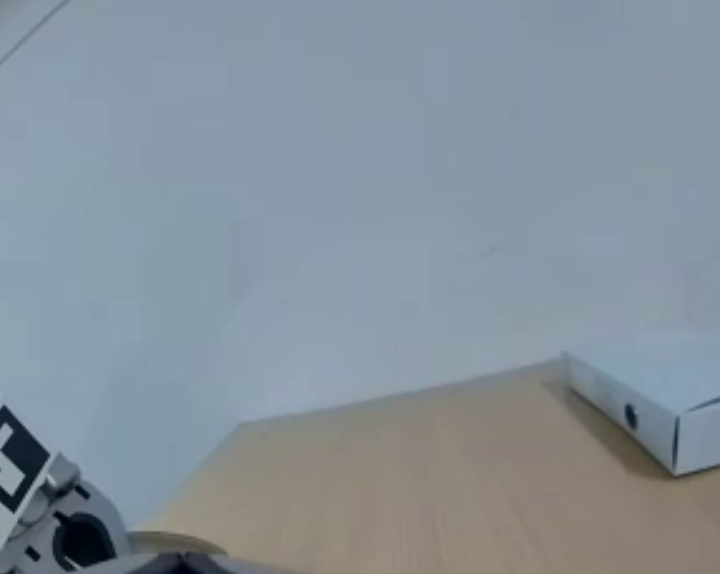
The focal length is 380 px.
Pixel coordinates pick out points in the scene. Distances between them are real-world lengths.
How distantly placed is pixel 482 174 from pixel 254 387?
64.6cm

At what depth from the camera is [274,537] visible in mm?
342

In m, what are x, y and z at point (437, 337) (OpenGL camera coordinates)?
(0.156, -0.096, -0.804)

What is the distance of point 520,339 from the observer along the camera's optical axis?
79.6 centimetres

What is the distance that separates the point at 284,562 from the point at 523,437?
0.343 meters

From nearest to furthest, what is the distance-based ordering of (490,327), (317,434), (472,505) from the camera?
1. (472,505)
2. (317,434)
3. (490,327)

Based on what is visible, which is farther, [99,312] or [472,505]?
[99,312]

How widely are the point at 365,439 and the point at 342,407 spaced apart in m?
0.206

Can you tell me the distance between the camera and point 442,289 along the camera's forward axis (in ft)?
2.638

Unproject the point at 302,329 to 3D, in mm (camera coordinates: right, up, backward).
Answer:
(-119, -89, -816)

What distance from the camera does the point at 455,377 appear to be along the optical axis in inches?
31.59

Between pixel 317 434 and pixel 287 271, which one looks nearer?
pixel 317 434

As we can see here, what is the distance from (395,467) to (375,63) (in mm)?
758

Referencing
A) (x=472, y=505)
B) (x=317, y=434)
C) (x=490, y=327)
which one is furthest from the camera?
(x=490, y=327)

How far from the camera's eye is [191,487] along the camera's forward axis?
49.8cm

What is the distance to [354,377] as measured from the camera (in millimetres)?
811

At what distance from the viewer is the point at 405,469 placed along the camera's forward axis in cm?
46.6

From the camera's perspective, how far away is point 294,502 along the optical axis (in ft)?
1.368

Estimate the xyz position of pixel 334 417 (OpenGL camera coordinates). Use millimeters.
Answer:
(-39, -253, -737)

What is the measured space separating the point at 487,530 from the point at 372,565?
107 mm

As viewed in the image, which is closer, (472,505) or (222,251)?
(472,505)

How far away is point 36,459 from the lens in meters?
0.164

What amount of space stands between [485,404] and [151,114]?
3.094 feet
